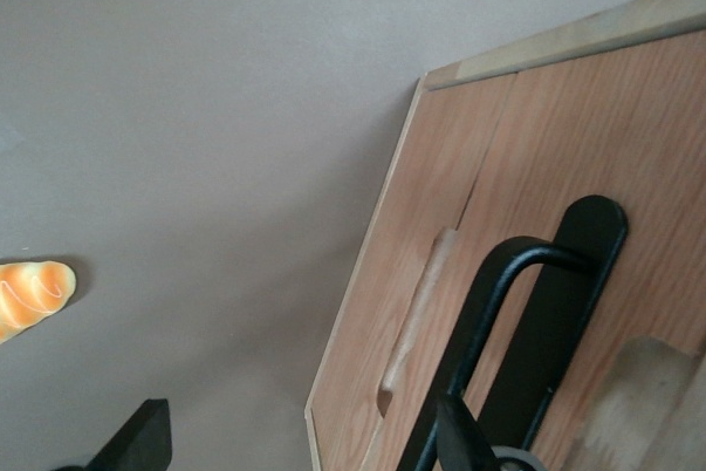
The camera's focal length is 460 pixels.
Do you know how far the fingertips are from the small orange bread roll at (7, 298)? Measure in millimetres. Roughly 299 mm
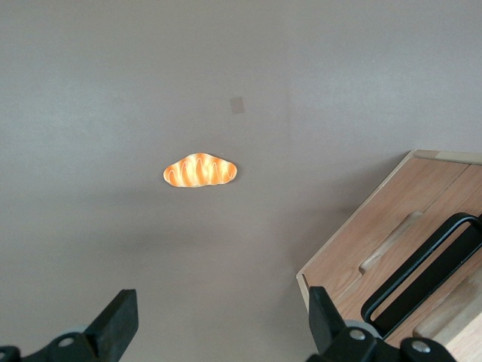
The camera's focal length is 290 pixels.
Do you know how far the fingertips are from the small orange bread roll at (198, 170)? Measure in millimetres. Roughly 375 mm
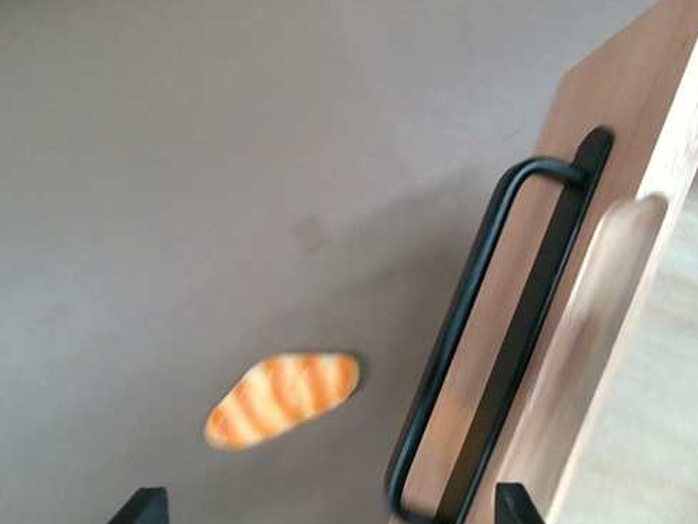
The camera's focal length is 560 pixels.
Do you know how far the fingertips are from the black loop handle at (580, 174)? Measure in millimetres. Roughly 130 mm
